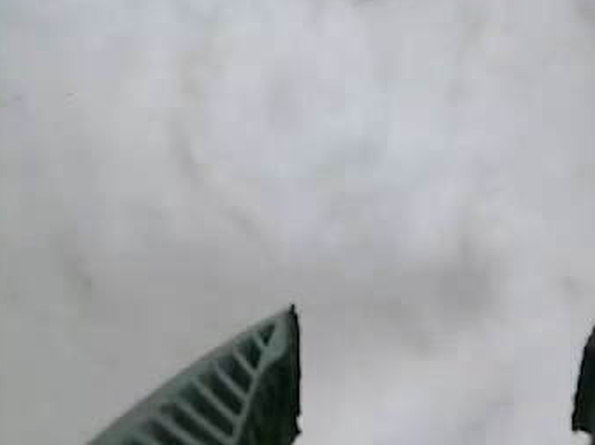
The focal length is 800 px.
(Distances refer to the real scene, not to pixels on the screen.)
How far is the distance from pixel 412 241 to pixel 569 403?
0.036 m

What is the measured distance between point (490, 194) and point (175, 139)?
2.03 inches

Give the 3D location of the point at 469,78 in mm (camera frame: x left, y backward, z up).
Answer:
(-27, -123, 23)

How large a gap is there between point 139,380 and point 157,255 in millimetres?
22

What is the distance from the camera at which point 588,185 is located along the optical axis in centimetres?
12.4

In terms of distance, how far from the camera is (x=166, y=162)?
0.433ft

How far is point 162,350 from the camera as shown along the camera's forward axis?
5.40 inches

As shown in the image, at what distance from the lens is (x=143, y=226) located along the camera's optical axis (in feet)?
0.440

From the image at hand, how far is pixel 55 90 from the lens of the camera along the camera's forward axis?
132mm

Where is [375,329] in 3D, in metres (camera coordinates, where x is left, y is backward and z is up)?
(-0.013, -0.132, -0.018)

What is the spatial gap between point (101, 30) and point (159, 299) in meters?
0.045

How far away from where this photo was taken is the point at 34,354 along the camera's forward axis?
141mm

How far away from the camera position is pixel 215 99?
0.423 feet

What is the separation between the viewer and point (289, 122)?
12.8 centimetres

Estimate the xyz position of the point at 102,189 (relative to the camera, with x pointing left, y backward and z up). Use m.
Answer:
(0.032, -0.134, 0.006)

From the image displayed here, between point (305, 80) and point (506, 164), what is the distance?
0.034 m

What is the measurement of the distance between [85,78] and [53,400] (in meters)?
0.055

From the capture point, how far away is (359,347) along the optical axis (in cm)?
13.3
